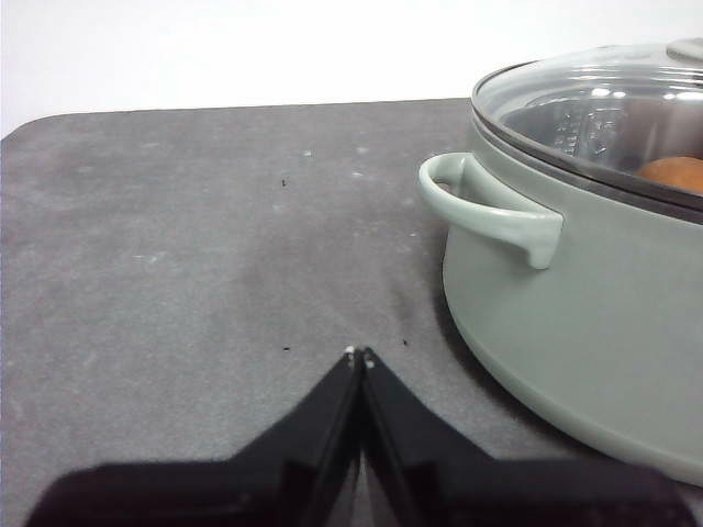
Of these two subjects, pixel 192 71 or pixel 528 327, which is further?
pixel 192 71

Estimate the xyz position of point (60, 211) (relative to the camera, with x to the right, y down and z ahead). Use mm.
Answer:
(-272, -48, 456)

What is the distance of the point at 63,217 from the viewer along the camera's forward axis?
1.464 ft

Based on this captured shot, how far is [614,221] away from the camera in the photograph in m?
0.178

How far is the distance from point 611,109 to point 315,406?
309 millimetres

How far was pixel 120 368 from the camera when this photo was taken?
0.291 meters

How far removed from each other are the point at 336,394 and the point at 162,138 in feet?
1.937

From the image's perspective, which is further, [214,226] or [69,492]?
[214,226]

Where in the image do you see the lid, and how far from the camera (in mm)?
(615, 122), 324 mm

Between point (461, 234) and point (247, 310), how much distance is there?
155mm

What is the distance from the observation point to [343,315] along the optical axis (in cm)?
33.0

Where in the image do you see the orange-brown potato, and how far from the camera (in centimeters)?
(672, 171), 26.6 centimeters

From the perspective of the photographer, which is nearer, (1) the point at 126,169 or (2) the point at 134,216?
(2) the point at 134,216

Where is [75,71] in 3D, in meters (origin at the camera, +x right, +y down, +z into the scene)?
(-0.385, -0.260, 0.677)

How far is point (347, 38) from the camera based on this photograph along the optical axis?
698 mm

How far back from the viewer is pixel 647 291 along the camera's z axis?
7.06 inches

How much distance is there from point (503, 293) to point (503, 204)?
44 mm

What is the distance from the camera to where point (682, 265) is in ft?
0.553

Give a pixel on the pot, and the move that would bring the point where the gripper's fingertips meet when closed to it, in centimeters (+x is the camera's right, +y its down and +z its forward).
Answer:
(582,309), offset (8.9, -0.9, 6.7)

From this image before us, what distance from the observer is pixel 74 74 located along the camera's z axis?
0.678m
